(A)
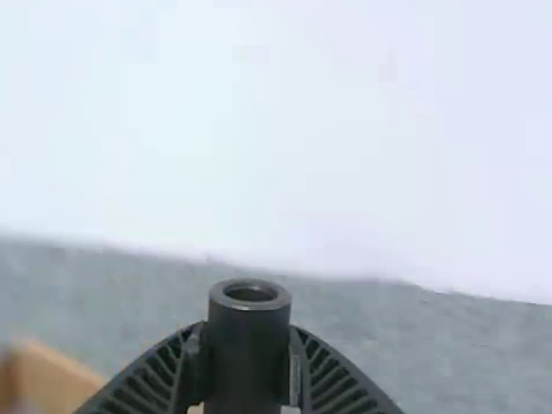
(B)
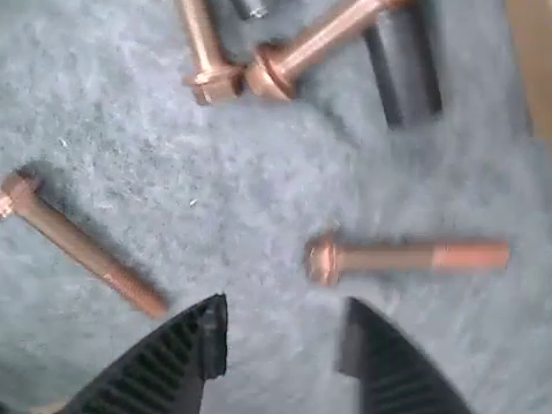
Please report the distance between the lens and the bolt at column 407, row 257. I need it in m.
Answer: 0.198 m.
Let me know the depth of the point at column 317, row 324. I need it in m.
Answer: 0.217 m.
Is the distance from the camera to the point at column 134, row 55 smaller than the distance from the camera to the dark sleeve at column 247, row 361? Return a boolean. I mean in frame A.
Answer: False
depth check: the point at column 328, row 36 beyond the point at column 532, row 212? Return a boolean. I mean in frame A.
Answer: False
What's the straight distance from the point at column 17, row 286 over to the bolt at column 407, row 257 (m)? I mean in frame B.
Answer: 0.157 m.
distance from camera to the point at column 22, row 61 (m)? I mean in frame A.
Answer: 0.283 m.
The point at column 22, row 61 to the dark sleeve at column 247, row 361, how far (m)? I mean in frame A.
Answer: 0.241 m.
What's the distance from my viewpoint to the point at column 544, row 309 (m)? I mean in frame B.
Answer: 0.212 m.
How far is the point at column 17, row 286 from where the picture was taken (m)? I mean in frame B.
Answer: 0.212 m.
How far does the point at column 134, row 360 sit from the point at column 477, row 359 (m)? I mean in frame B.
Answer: 0.170 m.
